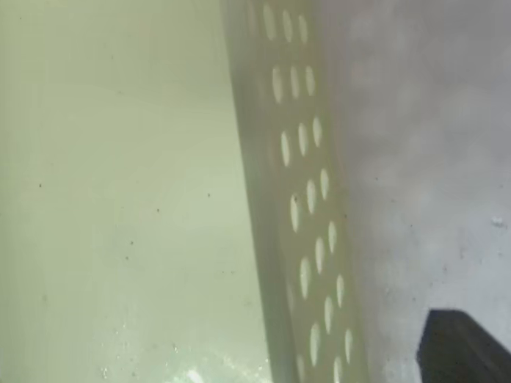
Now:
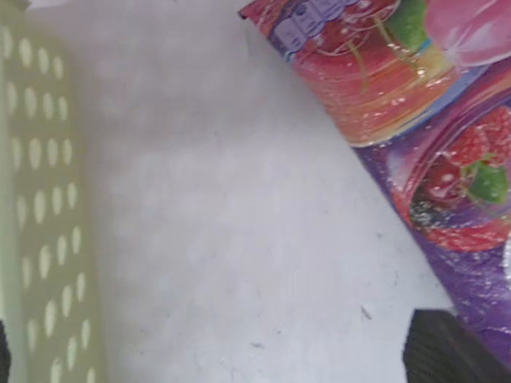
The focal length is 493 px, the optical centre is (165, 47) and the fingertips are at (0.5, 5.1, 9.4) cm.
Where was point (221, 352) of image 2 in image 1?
[494, 235]
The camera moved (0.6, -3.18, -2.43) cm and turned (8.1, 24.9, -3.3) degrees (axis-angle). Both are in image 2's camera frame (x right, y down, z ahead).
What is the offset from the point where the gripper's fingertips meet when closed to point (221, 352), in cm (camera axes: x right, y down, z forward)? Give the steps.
Same point in image 1: (494, 235)
Lens distortion: small, but non-square pixels can throw off triangulation
Depth ≈ 18.3 cm
Right of the camera ≈ 2.0 cm
Down from the camera ≈ 10.6 cm
From the fingertips = (right, down, depth) − fingertips = (2.0, 10.6, 18.3) − (0.5, 5.1, 9.4) = (1.5, 5.5, 8.9) cm
If I closed now, would that point be between the fingertips? no
